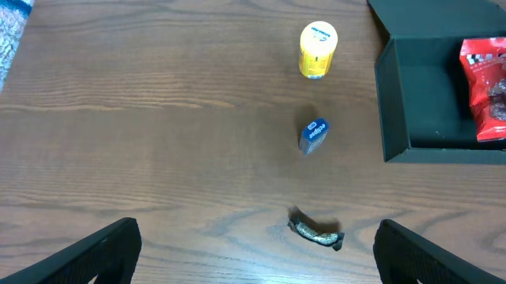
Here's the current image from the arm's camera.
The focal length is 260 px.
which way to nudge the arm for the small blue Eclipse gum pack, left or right right
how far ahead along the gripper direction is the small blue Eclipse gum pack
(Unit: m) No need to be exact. 0.26m
